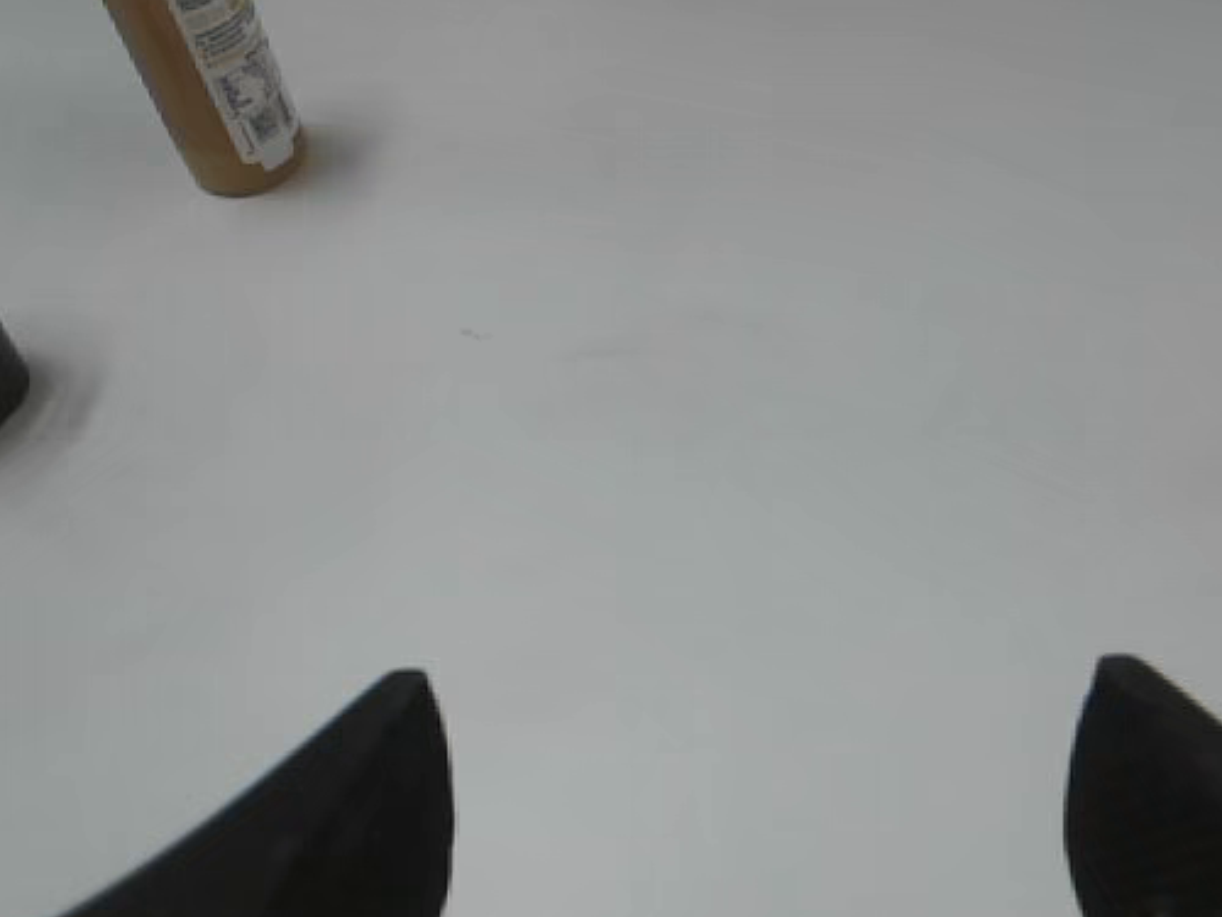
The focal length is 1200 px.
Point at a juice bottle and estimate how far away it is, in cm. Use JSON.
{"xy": [204, 81], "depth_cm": 46.7}
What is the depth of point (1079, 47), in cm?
55.4
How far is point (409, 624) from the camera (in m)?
0.38
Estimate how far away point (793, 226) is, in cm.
48.8
